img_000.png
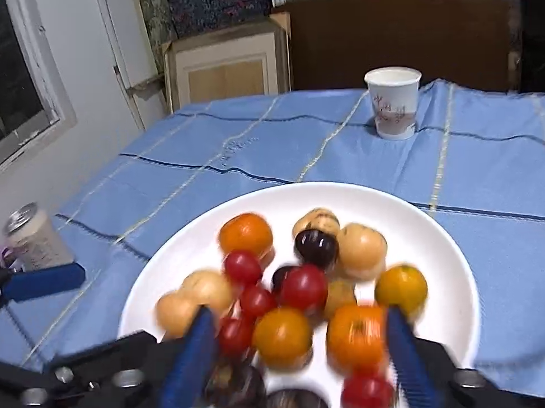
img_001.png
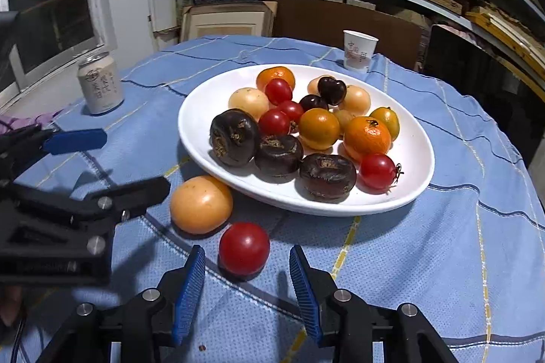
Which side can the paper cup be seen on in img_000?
right
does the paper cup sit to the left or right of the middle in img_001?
right
